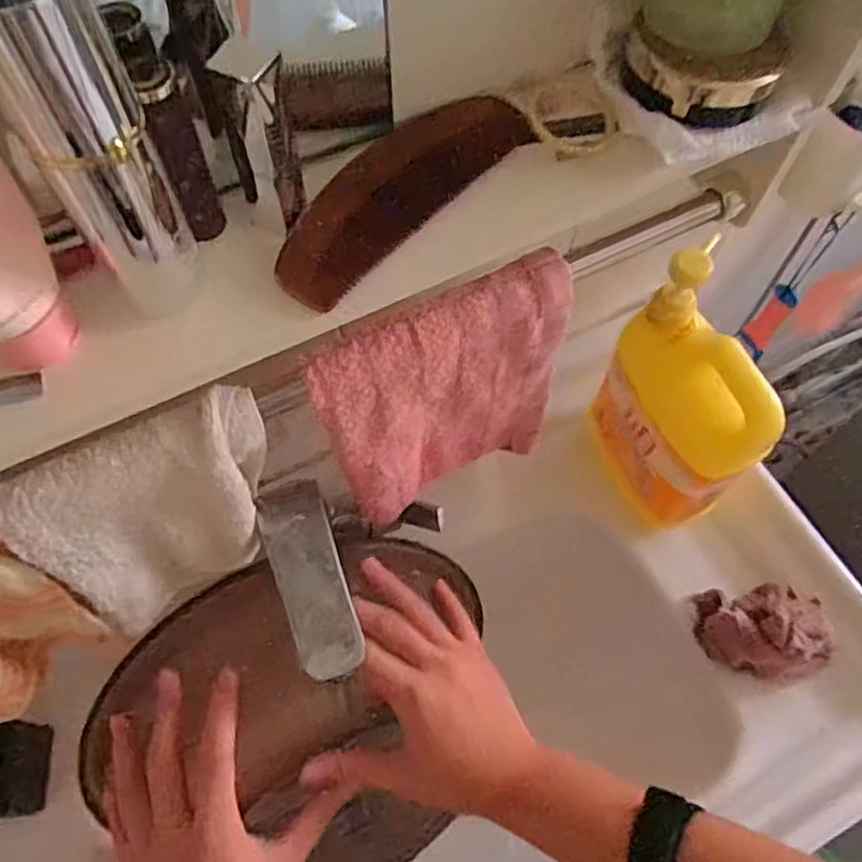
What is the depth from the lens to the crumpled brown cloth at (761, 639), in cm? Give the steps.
Edges: (692, 631), (832, 632)
Real size parallel to the image plane ≈ 12.3 cm
Apparent size = sqrt((832 - 692)^2 + (632 - 631)^2) = 140 px
Focal length ≈ 690 px
Depth = focal length * real size / apparent size = 690 * 12.3 / 140 = 60.6 cm
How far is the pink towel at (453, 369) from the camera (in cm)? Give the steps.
Edges: (316, 416), (573, 288)
Real size parallel to the image plane ≈ 19.5 cm
Apparent size = sqrt((573 - 316)^2 + (416 - 288)^2) = 287 px
Depth = focal length * real size / apparent size = 690 * 19.5 / 287 = 46.9 cm
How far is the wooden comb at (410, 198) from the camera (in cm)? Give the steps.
Edges: (280, 286), (507, 101)
Real size parallel to the image plane ≈ 14.0 cm
Apparent size = sqrt((507 - 280)^2 + (286 - 101)^2) = 293 px
Depth = focal length * real size / apparent size = 690 * 14.0 / 293 = 33.0 cm
